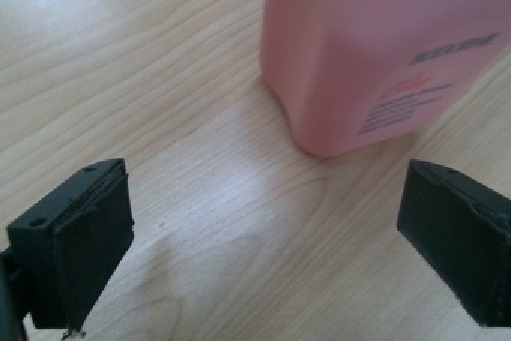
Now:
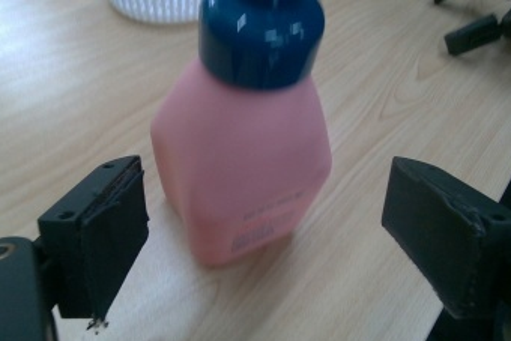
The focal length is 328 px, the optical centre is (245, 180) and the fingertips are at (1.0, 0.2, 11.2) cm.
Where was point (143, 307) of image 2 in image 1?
[233, 199]
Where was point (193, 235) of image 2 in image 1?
[311, 97]
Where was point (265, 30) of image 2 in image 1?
out of view
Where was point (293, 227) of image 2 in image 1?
[421, 125]
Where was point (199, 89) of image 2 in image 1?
out of view
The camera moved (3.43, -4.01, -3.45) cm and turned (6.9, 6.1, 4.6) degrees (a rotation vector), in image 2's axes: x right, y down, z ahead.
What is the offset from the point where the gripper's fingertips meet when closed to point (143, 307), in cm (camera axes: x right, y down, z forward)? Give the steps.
Same point in image 1: (233, 199)
Lens distortion: small
With the camera's turn undone = (233, 199) rotated by (-6.9, -6.1, -4.6) degrees = (201, 242)
Disparity in y = 242 - 307 = -65 px
Pixels from centre = 242 - 180 = 62 px
Depth = (focal length * move down - pixels from centre * move ahead) / disparity = (328 * (-4.01) - 62 * (-3.45)) / (-65) = (-1315.28 - (-213.9)) / (-65) = -1101.38 / (-65) = 16.9 cm
Right of the camera = (x - centre x) * depth / focal length = (143 - 245) * 16.9 / 328 = -5.3 cm
Down from the camera = (y - centre y) * depth / focal length = (307 - 180) * 16.9 / 328 = 6.5 cm
From the fingertips = (right, down, depth) - fingertips = (-5.3, 6.5, 16.9) - (1.0, 0.2, 11.2) = (-6.3, 6.3, 5.7) cm
Is that point where the fingertips would close? no
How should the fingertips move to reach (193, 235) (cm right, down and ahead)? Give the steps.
Same point in image 1: (311, 97)
Lens distortion: small
With the camera's turn undone = (311, 97) rotated by (-6.9, -6.1, -4.6) degrees = (269, 135)
Disparity in y = 135 - 235 = -100 px
Pixels from centre = 135 - 180 = -45 px
Depth = (focal length * move down - pixels from centre * move ahead) / disparity = (328 * (-4.01) - (-45) * (-3.45)) / (-100) = (-1315.28 - 155.25) / (-100) = -1470.53 / (-100) = 14.7 cm
Right of the camera = (x - centre x) * depth / focal length = (193 - 245) * 14.7 / 328 = -2.3 cm
Down from the camera = (y - centre y) * depth / focal length = (235 - 180) * 14.7 / 328 = 2.5 cm
From the fingertips = (right, down, depth) - fingertips = (-2.3, 2.5, 14.7) - (1.0, 0.2, 11.2) = (-3.3, 2.3, 3.5) cm
Is that point where the fingertips would close? no
